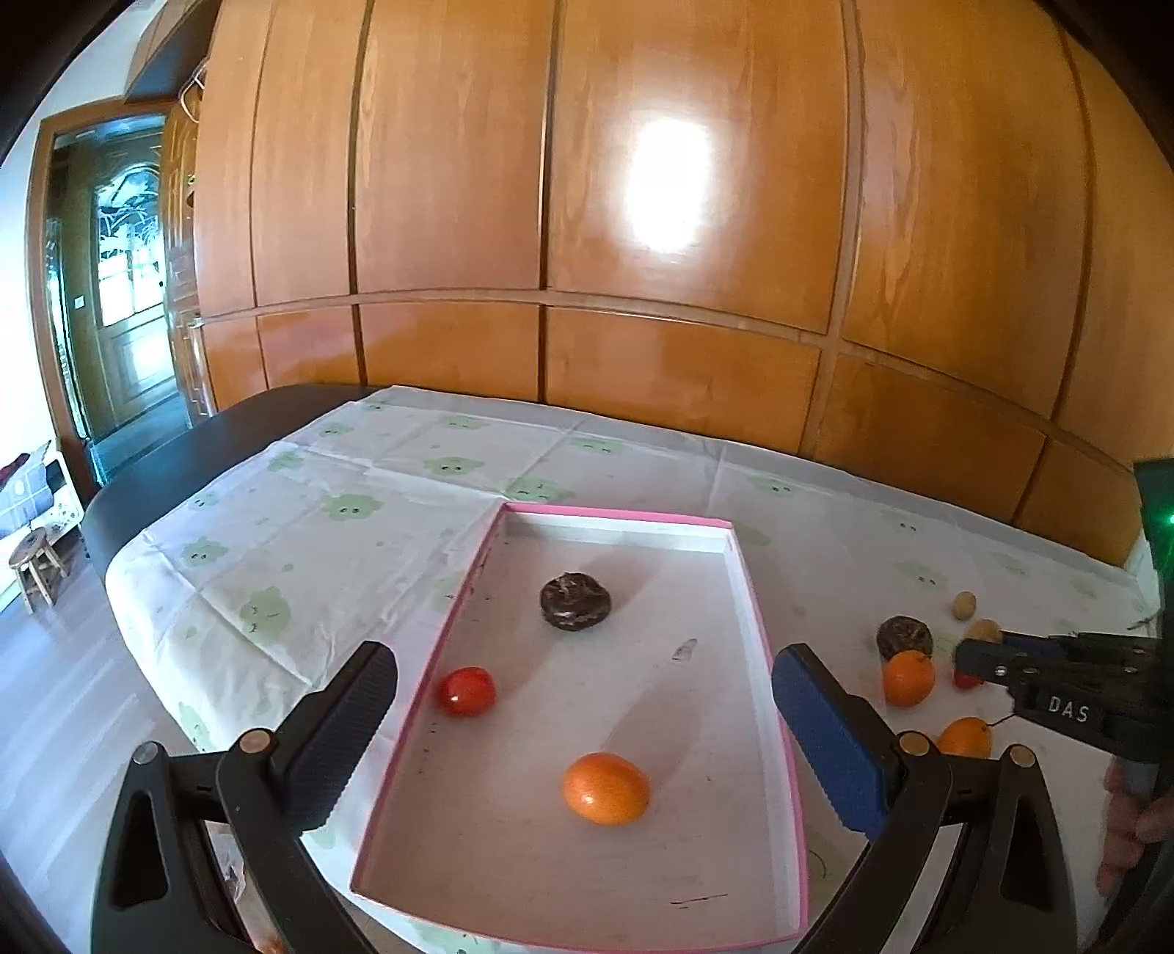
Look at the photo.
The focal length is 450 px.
Q: The dark wrinkled fruit at (574,600) or the small red tomato at (467,690), which one is longer in real life?
A: dark wrinkled fruit
Q: in terms of distance from the camera, is the dark wrinkled fruit at (574,600) farther or closer than the oval orange fruit at (606,787)?
A: farther
Q: Looking through the camera, how would the dark wrinkled fruit at (574,600) have to move, left/right, up/down and forward/back, to end up at the small red tomato at (467,690)? Measure in centimeters. Count right and up and forward as positive.
A: (-5.6, -3.9, -5.7)
Q: Up or down: where is the dark wrinkled fruit at (574,600) in the image relative to the oval orange fruit at (606,787)?
A: up
